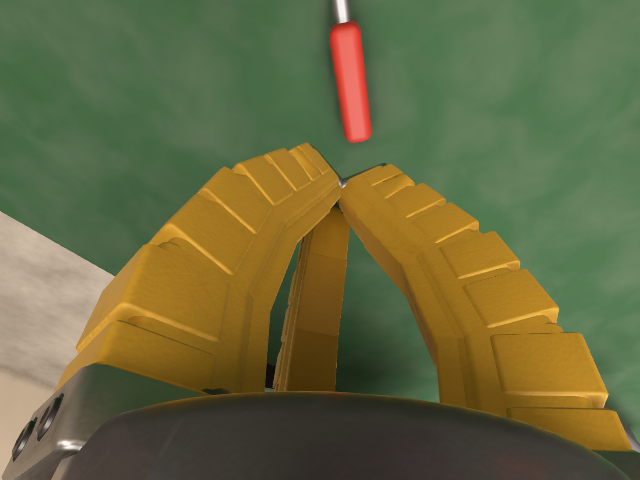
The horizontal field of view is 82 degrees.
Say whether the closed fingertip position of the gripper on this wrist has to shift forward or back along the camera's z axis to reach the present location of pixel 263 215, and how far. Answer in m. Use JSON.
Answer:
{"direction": "back", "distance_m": 0.055}

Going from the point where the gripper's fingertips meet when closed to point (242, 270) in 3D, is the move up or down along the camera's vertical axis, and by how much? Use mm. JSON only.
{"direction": "down", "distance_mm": 21}

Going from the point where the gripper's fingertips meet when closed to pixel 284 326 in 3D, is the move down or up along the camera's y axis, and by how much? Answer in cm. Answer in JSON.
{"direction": "down", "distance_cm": 4.6}

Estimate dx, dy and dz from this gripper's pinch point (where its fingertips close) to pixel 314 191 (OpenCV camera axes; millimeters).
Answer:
(-7, 2, -29)

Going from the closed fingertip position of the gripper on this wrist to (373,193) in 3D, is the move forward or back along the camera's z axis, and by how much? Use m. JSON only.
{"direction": "back", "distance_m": 0.020}

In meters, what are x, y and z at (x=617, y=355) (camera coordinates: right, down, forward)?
(0.332, 0.129, 0.410)

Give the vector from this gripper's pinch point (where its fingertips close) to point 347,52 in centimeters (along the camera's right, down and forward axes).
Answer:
(1.0, -8.9, 7.1)

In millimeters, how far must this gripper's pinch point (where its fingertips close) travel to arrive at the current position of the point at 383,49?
134

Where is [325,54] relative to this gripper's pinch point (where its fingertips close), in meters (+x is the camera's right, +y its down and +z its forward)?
(-0.002, -0.097, 0.088)

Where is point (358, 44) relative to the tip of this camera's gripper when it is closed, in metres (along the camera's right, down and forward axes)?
(0.016, -0.093, 0.069)

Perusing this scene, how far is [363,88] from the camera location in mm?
219

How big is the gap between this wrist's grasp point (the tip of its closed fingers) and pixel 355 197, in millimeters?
18

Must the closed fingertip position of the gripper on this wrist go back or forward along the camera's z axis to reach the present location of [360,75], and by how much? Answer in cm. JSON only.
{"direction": "forward", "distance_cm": 7.9}

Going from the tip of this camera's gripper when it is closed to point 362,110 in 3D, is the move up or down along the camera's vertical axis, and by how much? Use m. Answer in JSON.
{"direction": "up", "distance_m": 0.064}

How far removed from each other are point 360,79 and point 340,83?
12mm

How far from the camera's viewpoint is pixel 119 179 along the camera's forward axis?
0.944 ft

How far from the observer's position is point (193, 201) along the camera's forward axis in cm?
6.7

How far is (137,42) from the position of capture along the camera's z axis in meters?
0.22

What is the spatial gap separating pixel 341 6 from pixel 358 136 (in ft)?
0.24
